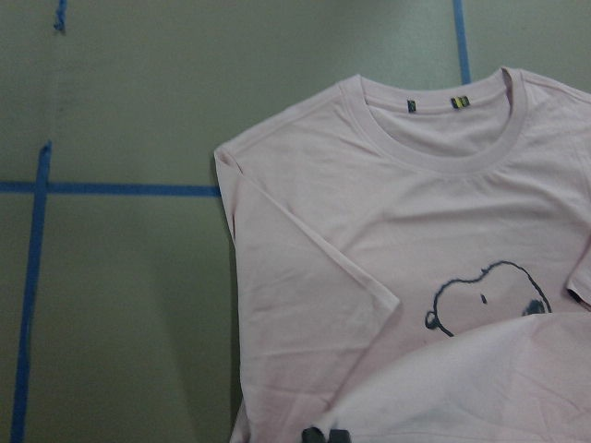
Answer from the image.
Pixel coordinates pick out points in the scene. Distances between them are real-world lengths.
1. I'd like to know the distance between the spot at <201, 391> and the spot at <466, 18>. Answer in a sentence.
Measured in 3D, the distance from the spot at <201, 391> to the spot at <466, 18> is 45.0 cm.
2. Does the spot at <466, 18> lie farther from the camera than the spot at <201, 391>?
yes
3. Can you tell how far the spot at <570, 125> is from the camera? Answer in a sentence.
Relative to the camera, the spot at <570, 125> sits at a depth of 44.1 cm.
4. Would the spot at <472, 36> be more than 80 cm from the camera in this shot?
no
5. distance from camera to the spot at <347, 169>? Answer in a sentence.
The camera's distance to the spot at <347, 169> comes out to 40.3 cm.
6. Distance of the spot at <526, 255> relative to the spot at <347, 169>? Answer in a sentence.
Between the spot at <347, 169> and the spot at <526, 255>, the distance is 19.0 cm.
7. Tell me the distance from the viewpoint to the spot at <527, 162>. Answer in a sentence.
From the viewpoint of this photo, the spot at <527, 162> is 42.8 cm away.
